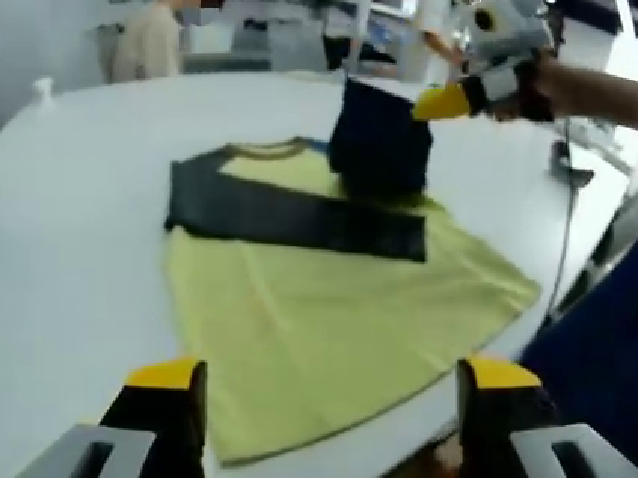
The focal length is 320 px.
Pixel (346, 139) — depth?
383 millimetres

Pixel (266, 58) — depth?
2064 millimetres

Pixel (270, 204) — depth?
378 millimetres

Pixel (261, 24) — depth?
2409 millimetres

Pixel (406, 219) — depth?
403 millimetres

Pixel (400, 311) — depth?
278 millimetres

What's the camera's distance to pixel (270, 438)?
174 millimetres

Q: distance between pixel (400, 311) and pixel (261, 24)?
2982 millimetres

